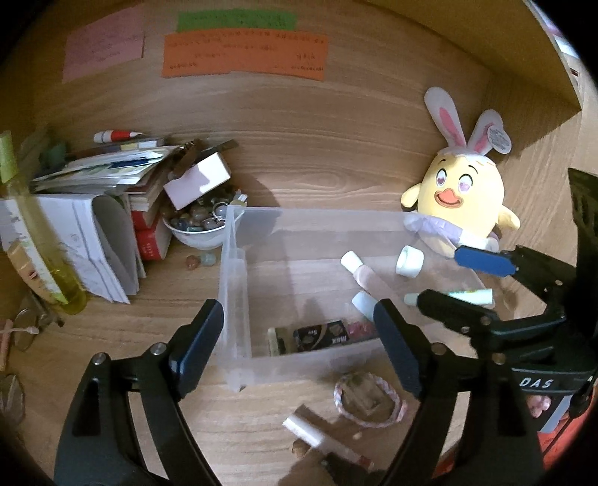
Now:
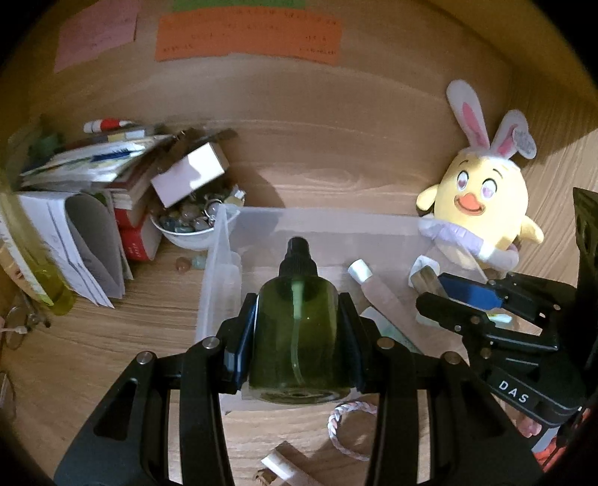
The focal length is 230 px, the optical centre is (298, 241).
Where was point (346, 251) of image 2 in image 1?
[339, 246]
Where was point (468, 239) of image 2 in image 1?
[448, 229]
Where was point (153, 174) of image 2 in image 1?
[165, 180]
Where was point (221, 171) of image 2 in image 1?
[227, 177]
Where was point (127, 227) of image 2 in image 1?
[142, 228]
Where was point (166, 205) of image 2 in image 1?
[178, 207]
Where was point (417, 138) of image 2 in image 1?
[398, 142]
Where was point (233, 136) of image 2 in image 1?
[235, 146]
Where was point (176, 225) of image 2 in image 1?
[187, 225]
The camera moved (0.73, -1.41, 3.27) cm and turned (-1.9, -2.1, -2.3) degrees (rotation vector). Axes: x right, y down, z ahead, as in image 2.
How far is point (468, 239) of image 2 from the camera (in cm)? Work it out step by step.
Match in image 1: (448, 229)
Lens distortion: too large to triangulate
Depth by eye ≈ 22.6 cm
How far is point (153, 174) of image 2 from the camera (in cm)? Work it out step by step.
Match in image 1: (165, 180)
Lens distortion: too large to triangulate
Depth by eye ≈ 19.3 cm
